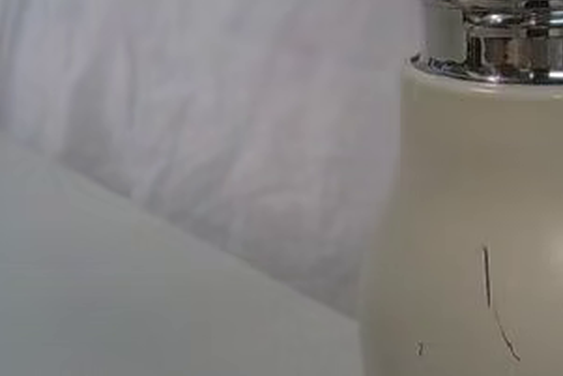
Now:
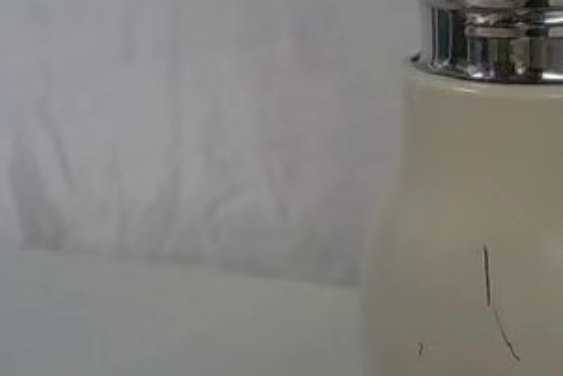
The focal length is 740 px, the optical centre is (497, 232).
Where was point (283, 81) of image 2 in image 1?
[373, 108]
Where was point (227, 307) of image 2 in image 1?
[250, 308]
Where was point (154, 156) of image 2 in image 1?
[221, 125]
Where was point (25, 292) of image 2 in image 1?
[61, 221]
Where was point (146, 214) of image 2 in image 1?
[192, 173]
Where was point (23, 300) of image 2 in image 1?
[59, 229]
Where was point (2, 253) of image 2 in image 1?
[46, 166]
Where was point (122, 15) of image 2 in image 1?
out of view
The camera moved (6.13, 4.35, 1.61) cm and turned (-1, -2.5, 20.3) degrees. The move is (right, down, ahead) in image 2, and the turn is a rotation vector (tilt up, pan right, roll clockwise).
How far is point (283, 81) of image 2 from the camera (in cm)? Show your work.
Match in image 1: (373, 108)
Lens distortion: small
With the camera's turn undone = (373, 108) rotated by (1, 2.5, -20.3) degrees = (368, 141)
Parallax in x = 368 - 283 = 85 px
Pixels from centre = 368 - 497 = -129 px
Depth = (focal length · move right - pixels from centre · move ahead) / parallax = (740 · 6.13 - (-129) · 1.61) / 85 = (4536.2 - (-207.69)) / 85 = 4743.89 / 85 = 55.8 cm
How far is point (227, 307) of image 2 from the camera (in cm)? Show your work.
Match in image 1: (250, 308)
Lens distortion: small
With the camera's turn undone = (250, 308) rotated by (1, 2.5, -20.3) degrees = (324, 368)
Parallax in x = 324 - 227 = 97 px
Pixels from centre = 324 - 497 = -173 px
Depth = (focal length · move right - pixels from centre · move ahead) / parallax = (740 · 6.13 - (-173) · 1.61) / 97 = (4536.2 - (-278.53)) / 97 = 4814.73 / 97 = 49.6 cm
